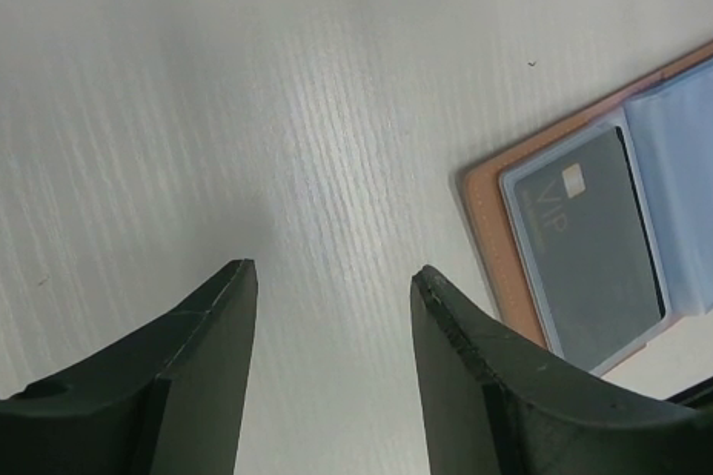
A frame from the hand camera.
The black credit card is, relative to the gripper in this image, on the right.
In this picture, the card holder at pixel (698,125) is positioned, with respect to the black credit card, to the right.
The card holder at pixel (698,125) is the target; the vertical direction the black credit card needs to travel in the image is up.
